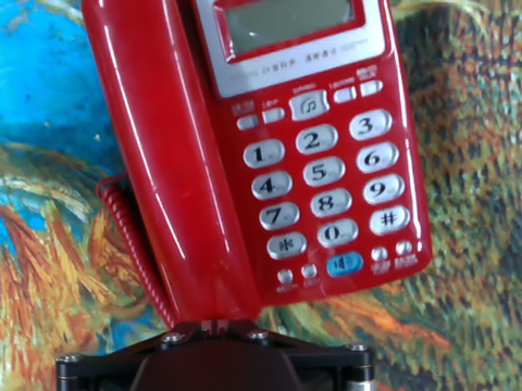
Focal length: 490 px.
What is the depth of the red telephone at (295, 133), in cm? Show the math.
Physical size ≈ 15.9 cm
Endpoints: (127, 168), (410, 110)
Size in pixels = √((410 - 127)² + (168 - 110)²) = 289 px
Distance = focal length × physical size / size in pixels = 490 × 15.9 / 289 = 27.0 cm
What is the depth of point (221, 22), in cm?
26.0
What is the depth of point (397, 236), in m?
0.287
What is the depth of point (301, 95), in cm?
26.9
